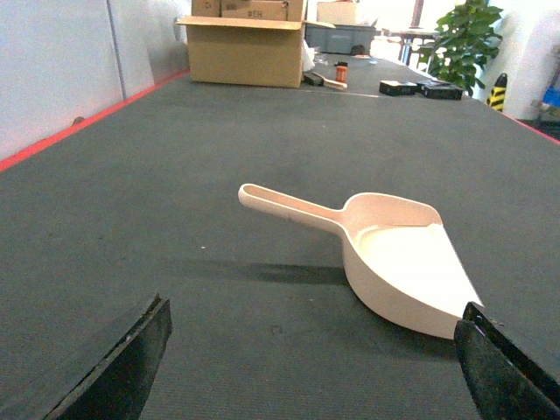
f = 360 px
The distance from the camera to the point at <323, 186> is 64.4 centimetres.
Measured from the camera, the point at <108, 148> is 76.5 centimetres away.
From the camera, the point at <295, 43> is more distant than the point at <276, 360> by 104.5 centimetres.
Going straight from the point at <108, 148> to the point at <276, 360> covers 65.4 centimetres.
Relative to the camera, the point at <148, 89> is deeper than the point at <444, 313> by 100.1 centimetres.
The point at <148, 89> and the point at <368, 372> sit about 133.0 centimetres from each other.
